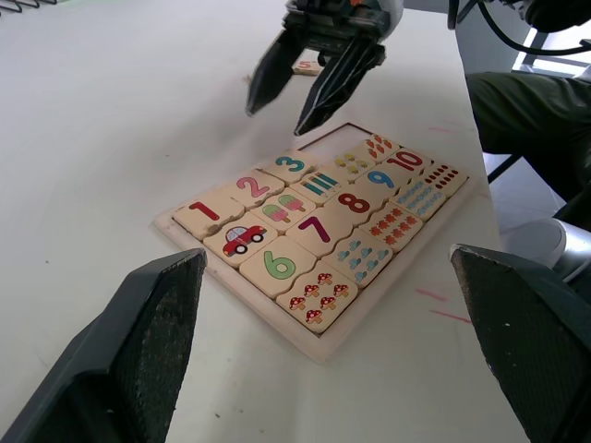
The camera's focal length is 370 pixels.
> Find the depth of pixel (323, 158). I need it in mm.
I'd estimate 288 millimeters.
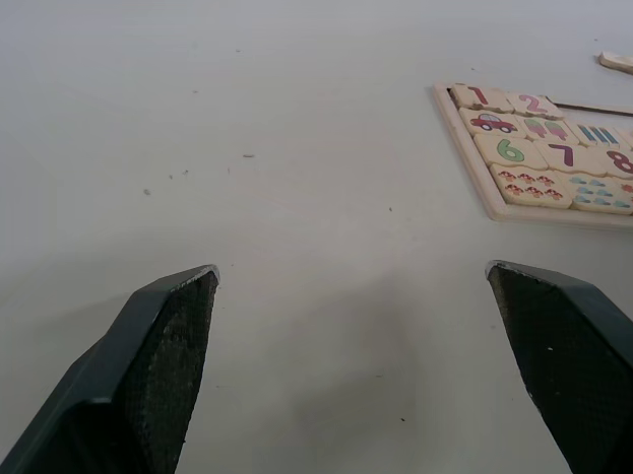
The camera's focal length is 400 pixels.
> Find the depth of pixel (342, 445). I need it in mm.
I'd estimate 107 millimeters.
